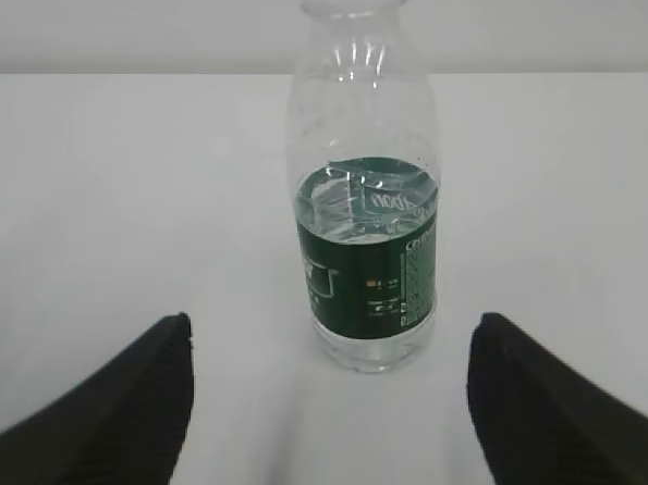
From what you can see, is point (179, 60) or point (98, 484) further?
point (179, 60)

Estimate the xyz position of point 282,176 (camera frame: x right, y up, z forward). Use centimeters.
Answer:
(-2.9, 4.6, 37.4)

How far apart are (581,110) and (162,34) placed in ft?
1.230

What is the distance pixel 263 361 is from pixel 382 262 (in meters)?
0.093

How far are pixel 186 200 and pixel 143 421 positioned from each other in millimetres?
283

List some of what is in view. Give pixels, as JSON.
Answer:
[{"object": "Nongfu Spring water bottle", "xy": [365, 243]}]

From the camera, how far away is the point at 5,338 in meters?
0.282

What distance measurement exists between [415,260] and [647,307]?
0.459 ft

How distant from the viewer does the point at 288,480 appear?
0.215 metres

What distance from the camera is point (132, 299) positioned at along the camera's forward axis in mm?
296

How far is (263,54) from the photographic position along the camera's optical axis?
1.643 ft

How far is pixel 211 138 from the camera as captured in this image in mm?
419

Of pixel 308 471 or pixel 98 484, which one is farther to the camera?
pixel 308 471

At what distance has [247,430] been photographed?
233 millimetres

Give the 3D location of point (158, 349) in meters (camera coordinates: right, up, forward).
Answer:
(-0.030, -0.020, 0.100)

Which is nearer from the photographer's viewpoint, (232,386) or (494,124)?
(232,386)

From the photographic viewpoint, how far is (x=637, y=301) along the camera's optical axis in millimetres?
267

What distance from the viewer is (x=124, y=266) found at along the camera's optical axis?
0.316 m
